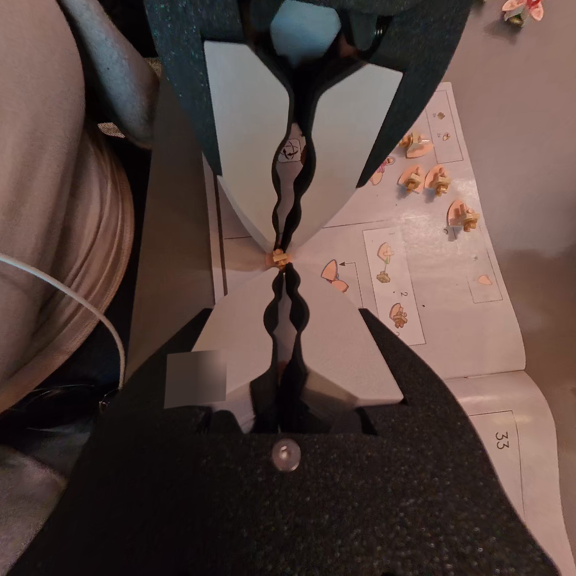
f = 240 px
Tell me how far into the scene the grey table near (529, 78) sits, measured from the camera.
6.9 in.

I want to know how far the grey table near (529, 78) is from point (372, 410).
10.4 in.

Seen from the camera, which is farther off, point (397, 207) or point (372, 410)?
Point (397, 207).

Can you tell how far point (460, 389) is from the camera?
5.5 in.

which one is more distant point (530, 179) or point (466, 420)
Point (530, 179).

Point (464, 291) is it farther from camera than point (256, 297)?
Yes.

